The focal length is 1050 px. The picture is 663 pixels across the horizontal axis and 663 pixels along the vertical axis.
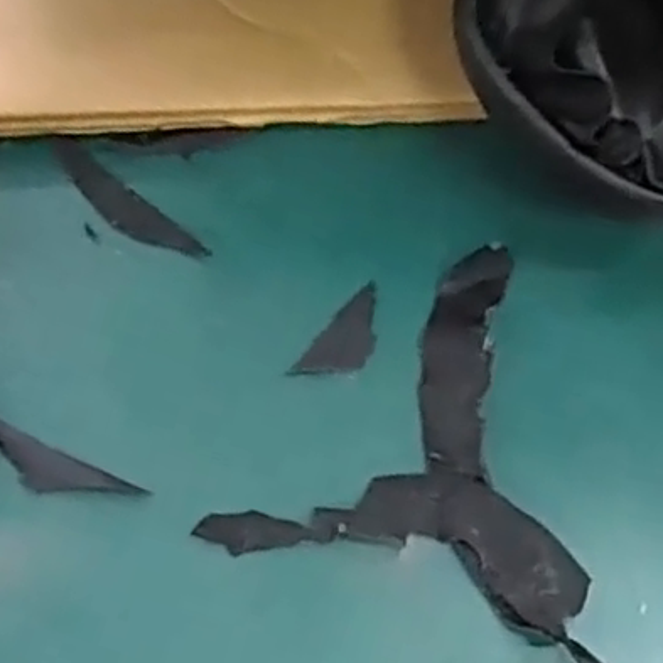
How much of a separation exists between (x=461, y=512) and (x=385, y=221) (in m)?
0.10

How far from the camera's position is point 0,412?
12.89 inches

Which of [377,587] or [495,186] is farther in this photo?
[495,186]

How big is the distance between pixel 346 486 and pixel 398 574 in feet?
0.10

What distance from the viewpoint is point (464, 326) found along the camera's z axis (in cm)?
33.6

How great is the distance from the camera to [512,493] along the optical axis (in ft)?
1.00

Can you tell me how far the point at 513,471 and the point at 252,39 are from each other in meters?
0.18

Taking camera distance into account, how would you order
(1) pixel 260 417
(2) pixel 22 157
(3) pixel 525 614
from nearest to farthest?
1. (3) pixel 525 614
2. (1) pixel 260 417
3. (2) pixel 22 157

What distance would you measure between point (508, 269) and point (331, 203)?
6.4cm

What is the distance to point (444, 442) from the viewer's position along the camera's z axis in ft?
1.05

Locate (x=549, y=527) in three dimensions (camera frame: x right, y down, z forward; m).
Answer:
(0.062, 0.056, 0.302)

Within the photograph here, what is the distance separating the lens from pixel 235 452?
0.32 metres

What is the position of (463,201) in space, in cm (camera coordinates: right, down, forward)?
(4.4, -4.4, 35.4)

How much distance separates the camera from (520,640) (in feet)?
0.96

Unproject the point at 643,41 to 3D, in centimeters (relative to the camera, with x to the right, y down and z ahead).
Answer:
(9.3, -8.6, 31.2)

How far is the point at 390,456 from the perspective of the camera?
1.045 ft

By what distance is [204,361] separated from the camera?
334 mm

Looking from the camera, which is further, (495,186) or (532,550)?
(495,186)

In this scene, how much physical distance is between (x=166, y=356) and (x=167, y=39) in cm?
12.5

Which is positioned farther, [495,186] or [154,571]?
[495,186]

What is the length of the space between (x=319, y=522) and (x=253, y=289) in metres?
0.08

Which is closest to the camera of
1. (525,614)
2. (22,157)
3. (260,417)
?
(525,614)

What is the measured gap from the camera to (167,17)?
1.268 feet
